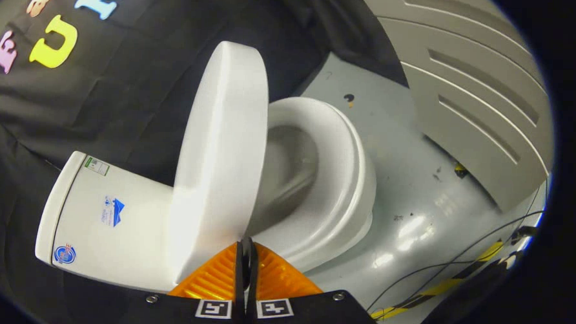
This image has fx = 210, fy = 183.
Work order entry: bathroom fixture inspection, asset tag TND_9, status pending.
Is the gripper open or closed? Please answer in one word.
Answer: Closed
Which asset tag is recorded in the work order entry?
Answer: TND_9
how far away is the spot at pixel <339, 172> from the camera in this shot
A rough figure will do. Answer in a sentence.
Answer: It's 0.26 m away.
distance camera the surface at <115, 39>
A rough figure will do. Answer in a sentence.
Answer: Its depth is about 0.55 m.
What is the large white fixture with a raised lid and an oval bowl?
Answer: It is a toilet.
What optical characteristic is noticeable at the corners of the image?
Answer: Dark, rounded vignetting
